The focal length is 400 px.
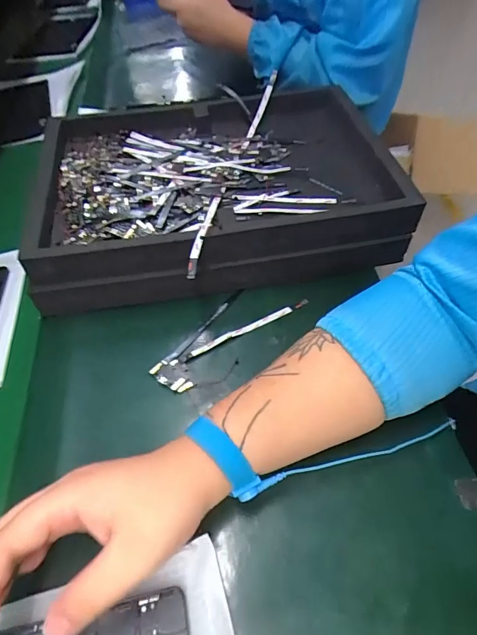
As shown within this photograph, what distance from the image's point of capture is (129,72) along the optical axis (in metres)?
1.000

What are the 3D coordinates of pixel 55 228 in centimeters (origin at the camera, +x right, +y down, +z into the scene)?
(-20.8, -10.1, 45.7)

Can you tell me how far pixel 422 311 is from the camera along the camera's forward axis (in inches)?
13.08

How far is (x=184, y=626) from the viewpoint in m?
0.265

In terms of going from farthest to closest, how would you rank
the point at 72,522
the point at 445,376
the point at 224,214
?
the point at 224,214 → the point at 445,376 → the point at 72,522

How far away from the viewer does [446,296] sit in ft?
1.080

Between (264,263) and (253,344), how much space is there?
0.093 metres

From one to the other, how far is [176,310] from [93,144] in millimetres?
296

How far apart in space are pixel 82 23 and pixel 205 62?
0.663 meters

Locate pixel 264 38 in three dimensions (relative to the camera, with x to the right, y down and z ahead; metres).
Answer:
(0.041, -0.446, 0.643)

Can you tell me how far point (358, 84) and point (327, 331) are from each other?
46.6cm

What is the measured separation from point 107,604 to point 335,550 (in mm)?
169

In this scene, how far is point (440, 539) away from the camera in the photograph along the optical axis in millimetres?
303

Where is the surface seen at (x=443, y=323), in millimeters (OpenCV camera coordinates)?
(168, 5, 329)

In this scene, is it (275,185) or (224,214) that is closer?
(224,214)

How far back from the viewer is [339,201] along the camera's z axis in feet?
1.556

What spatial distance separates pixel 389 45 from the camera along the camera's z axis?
0.559 metres

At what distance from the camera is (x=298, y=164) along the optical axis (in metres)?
0.513

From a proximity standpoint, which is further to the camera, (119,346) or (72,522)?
(119,346)

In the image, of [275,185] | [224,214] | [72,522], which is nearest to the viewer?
[72,522]

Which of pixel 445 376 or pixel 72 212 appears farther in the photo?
pixel 72 212

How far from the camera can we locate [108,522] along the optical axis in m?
0.250

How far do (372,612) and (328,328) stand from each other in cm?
21.0
